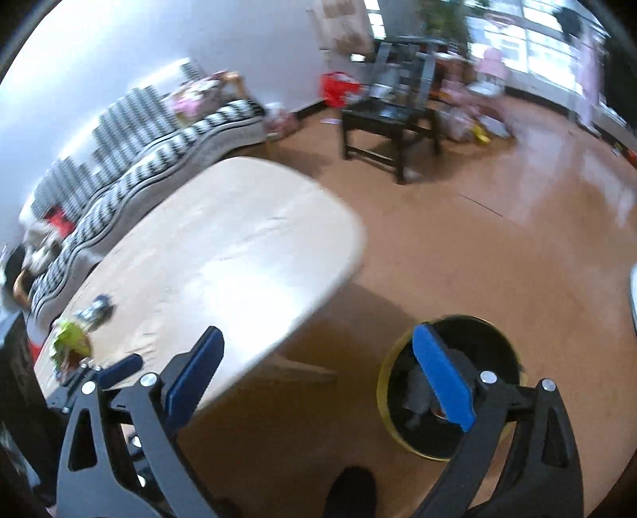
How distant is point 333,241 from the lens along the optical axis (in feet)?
0.93

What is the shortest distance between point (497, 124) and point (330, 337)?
1726 mm

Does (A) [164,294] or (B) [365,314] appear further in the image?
(B) [365,314]

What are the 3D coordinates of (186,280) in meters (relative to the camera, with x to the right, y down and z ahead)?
(-0.190, 0.028, 0.312)

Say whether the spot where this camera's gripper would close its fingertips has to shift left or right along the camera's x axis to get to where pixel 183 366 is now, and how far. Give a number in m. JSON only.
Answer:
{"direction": "left", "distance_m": 0.053}

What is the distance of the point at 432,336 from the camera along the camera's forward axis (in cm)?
9.6

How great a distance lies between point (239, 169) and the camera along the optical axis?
0.49 meters

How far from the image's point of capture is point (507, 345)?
0.997ft

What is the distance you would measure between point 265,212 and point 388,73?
122.3cm

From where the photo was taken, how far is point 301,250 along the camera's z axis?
0.29 metres

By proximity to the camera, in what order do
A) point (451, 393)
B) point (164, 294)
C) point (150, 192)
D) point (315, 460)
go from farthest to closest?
point (150, 192)
point (315, 460)
point (164, 294)
point (451, 393)

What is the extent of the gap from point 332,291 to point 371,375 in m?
0.45

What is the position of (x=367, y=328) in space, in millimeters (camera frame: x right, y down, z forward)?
(136, 191, 665)

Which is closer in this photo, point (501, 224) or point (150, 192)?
point (501, 224)

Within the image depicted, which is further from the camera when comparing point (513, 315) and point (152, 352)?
point (513, 315)

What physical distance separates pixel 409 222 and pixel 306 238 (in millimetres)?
679

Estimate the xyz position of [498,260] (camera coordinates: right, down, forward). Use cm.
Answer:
(60.4, 0.1, 66.4)

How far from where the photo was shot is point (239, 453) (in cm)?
50.0

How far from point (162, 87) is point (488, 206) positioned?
6.166 feet

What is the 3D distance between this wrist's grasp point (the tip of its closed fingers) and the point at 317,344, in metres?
0.58

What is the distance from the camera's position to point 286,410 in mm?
566

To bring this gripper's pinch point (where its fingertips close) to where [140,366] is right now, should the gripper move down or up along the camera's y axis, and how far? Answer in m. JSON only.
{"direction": "down", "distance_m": 0.065}

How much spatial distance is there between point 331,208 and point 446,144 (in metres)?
1.26

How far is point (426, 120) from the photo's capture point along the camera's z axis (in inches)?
39.51

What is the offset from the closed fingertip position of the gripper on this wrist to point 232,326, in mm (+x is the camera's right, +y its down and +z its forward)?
(-95, 34, 115)

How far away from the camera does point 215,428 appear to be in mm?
559

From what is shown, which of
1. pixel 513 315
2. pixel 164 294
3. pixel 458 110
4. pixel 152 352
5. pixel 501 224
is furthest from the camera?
pixel 458 110
